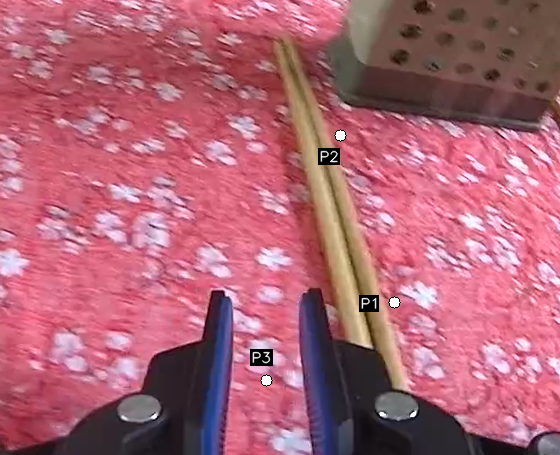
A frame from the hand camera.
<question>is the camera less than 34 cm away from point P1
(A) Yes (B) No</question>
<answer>A</answer>
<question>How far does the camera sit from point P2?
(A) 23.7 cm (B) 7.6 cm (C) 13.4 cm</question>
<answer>A</answer>
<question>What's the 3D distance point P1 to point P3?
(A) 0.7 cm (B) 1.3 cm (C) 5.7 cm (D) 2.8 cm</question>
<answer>C</answer>
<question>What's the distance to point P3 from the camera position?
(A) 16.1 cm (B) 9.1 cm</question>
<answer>A</answer>
